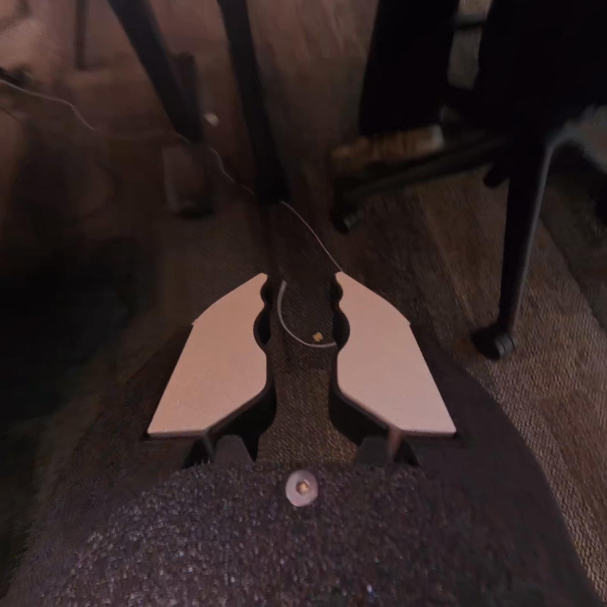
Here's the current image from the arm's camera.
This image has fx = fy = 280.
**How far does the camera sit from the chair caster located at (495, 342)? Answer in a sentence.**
The chair caster located at (495, 342) sits 19.6 in from the camera.

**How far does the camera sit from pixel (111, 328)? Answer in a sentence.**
Pixel (111, 328) sits 22.5 in from the camera.

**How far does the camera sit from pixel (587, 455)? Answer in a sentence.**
Pixel (587, 455) sits 19.5 in from the camera.

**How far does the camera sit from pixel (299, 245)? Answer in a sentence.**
Pixel (299, 245) sits 24.6 in from the camera.

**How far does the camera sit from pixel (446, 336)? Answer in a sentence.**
Pixel (446, 336) sits 22.0 in from the camera.

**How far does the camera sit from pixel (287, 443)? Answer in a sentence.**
Pixel (287, 443) sits 20.3 in from the camera.

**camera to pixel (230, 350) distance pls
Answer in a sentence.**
Pixel (230, 350) appears at a camera distance of 3.3 in.

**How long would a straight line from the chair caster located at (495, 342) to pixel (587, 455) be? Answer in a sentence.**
Measured point to point, the chair caster located at (495, 342) and pixel (587, 455) are 9.8 in apart.

